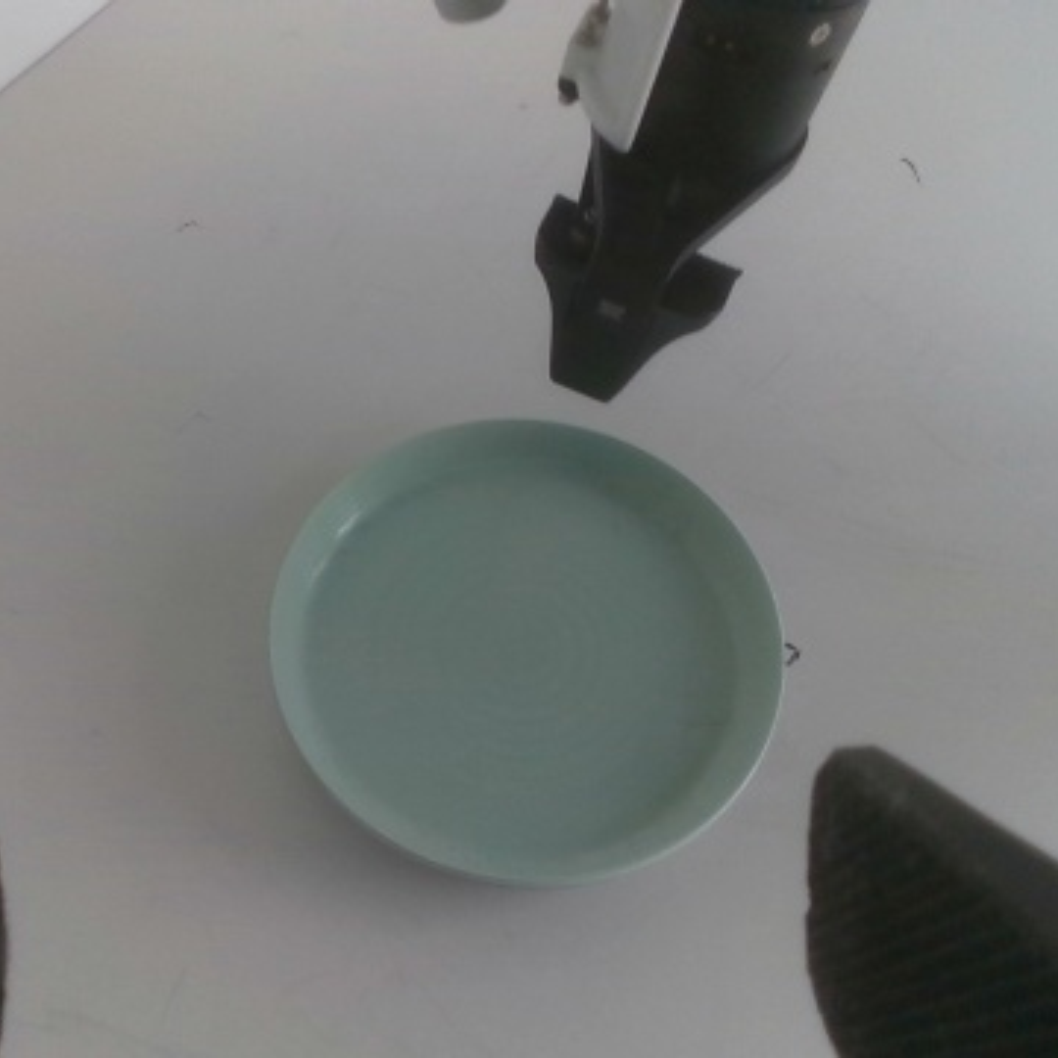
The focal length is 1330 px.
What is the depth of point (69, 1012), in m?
0.461
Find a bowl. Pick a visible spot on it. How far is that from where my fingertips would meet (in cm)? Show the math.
Where the fingertips would meet: at (413, 876), depth ≈ 11.9 cm
Bowl: at (533, 648), depth ≈ 51.2 cm
Forward = object depth - fingertip depth = 51.2 - 11.9 = 39.3 cm
Right of the fingertips ≈ 5.9 cm
Down from the fingertips ≈ 1.5 cm
Straight-line distance = √(forward² + right² + down²) = √(39.3² + 5.9² + 1.5²) = 39.8 cm
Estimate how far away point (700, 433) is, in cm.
56.3
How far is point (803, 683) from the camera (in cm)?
50.1
